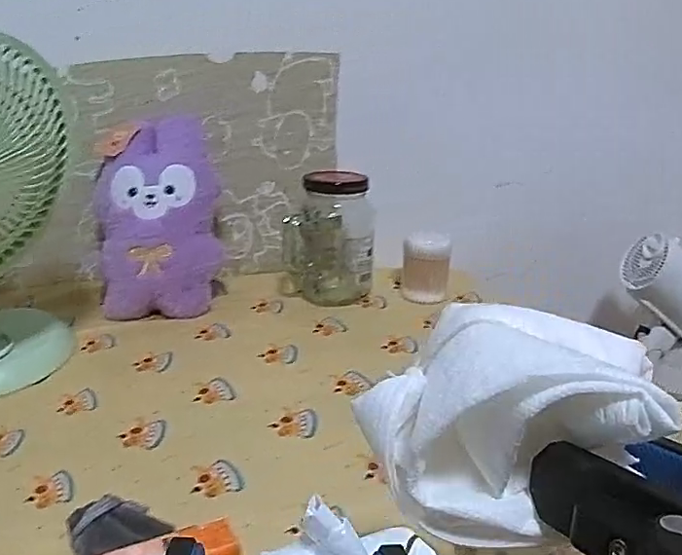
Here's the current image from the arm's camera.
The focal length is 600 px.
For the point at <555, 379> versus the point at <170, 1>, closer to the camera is the point at <555, 379>.
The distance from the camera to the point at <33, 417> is 437 mm.
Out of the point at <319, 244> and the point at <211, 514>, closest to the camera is the point at <211, 514>.
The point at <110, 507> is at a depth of 297 mm.
